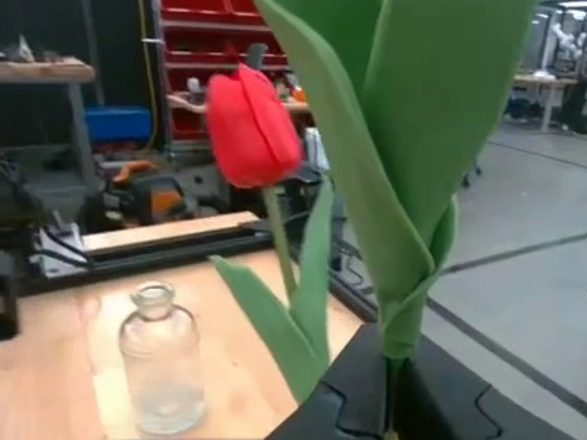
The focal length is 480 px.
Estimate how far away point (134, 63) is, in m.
3.708
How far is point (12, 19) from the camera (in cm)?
311.0
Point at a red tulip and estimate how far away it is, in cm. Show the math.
Position in the image: (251, 131)
Endpoints: (227, 77), (272, 184)
Size in the image = sqrt((272 - 227)^2 + (184 - 77)^2) = 116 px
True size: about 4.3 cm
Distance from the camera = focal length * true size / size in the image = 480 * 4.3 / 116 = 17.8 cm
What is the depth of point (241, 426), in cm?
42.0
